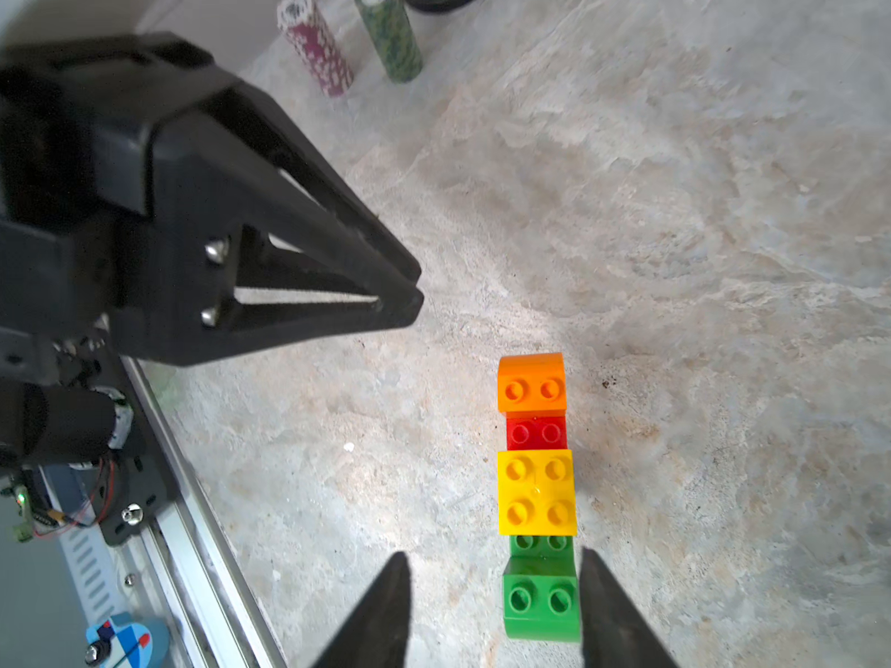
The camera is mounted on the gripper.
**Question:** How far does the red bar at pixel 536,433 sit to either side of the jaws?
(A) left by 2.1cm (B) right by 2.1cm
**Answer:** (B)

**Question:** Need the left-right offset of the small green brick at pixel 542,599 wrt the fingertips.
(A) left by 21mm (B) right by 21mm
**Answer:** (B)

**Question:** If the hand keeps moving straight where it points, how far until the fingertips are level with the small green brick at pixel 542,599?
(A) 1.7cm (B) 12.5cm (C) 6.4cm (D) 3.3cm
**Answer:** (D)

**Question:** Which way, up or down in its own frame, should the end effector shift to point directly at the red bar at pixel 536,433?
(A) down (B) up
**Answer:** (A)

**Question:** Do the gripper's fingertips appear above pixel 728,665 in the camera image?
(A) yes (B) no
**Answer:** (A)

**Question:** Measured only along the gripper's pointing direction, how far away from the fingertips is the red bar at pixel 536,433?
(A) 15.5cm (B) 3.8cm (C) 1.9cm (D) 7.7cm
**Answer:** (D)

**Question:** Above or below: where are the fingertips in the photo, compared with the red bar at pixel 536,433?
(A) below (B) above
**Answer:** (A)

